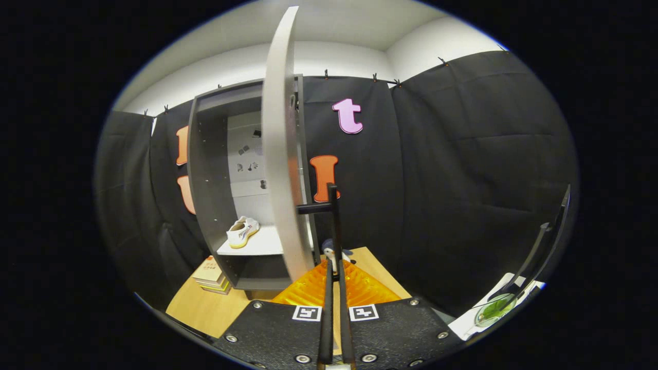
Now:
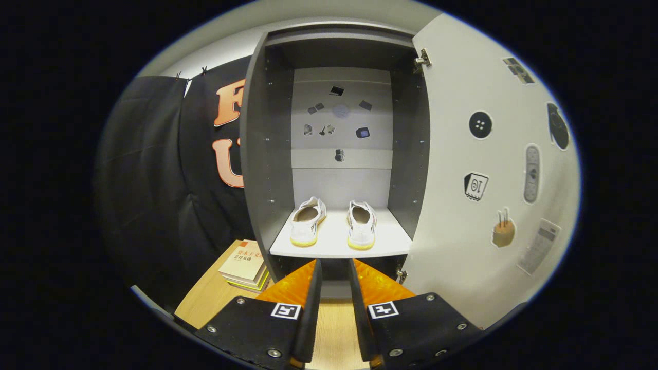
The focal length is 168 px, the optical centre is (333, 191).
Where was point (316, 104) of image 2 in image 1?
[243, 146]
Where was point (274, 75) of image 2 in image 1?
[207, 134]
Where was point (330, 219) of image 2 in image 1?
[262, 231]
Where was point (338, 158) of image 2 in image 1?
[263, 187]
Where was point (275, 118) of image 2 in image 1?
[212, 163]
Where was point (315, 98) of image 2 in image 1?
[242, 142]
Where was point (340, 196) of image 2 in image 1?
[268, 214]
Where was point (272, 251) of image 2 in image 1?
[218, 252]
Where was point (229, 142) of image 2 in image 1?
[190, 178]
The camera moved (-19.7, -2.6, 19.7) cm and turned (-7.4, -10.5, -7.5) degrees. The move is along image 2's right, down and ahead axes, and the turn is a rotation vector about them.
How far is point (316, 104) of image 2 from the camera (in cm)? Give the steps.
Same point in image 1: (243, 146)
Lens distortion: too large to triangulate
Estimated depth ≈ 52.7 cm
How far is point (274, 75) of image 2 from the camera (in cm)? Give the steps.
Same point in image 1: (207, 134)
Lens distortion: too large to triangulate
Estimated depth ≈ 31.3 cm
